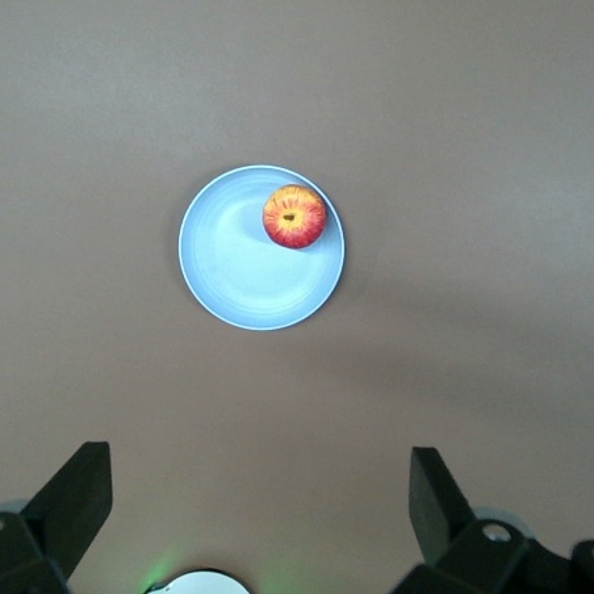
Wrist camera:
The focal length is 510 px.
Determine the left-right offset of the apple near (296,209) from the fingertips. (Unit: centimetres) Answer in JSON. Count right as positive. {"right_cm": 1.3}
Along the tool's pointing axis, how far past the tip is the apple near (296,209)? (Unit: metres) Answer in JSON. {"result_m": 0.412}
